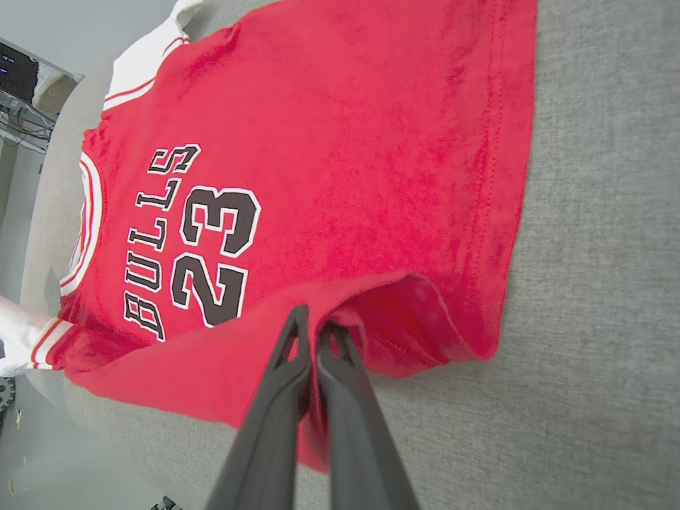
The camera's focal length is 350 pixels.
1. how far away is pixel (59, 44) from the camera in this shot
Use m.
About 0.755 m.
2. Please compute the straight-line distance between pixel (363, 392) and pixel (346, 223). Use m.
About 0.118 m.
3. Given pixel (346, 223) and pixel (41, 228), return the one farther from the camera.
Pixel (41, 228).
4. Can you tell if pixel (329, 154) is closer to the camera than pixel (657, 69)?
No.
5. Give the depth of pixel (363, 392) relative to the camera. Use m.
About 0.070 m.
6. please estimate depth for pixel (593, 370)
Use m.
About 0.122 m.
